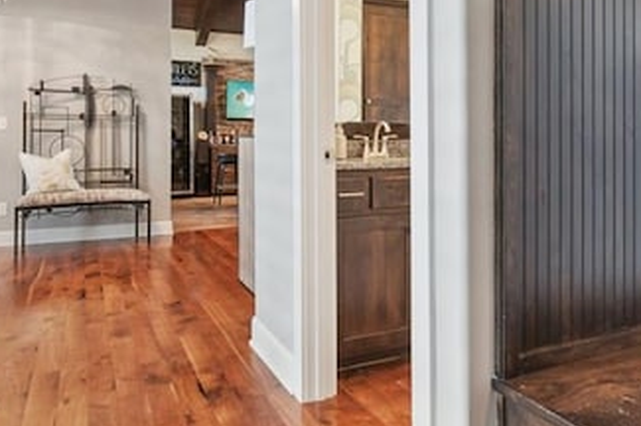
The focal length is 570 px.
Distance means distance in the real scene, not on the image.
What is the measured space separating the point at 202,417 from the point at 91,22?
4611 mm

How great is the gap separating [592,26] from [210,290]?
10.1ft

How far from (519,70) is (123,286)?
11.3 feet

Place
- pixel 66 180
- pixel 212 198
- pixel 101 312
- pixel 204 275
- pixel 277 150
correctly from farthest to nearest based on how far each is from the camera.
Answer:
pixel 212 198, pixel 66 180, pixel 204 275, pixel 101 312, pixel 277 150

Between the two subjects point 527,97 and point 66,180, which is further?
point 66,180

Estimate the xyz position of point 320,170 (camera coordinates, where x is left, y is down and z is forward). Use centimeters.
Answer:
(-1, -17, 224)

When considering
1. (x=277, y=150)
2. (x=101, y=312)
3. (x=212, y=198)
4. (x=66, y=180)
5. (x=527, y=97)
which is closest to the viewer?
(x=527, y=97)

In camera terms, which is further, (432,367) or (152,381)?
(152,381)

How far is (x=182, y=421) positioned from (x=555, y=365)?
1367mm

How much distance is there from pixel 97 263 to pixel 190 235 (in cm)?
133

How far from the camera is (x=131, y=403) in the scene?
2.37m

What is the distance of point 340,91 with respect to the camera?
3021 millimetres

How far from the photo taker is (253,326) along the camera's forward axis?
2.91 m

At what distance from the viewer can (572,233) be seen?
1.43 m

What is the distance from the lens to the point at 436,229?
136 cm

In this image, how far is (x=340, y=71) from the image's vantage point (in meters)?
3.00

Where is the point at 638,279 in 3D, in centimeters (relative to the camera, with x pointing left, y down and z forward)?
(-90, 19, 155)

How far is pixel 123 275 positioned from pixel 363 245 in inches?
101

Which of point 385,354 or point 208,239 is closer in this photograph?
point 385,354

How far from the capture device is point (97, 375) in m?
2.64

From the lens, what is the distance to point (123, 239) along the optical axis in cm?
589

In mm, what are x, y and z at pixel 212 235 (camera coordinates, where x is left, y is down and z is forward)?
(1084, 201, 6094)

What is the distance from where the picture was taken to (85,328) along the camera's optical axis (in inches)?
129
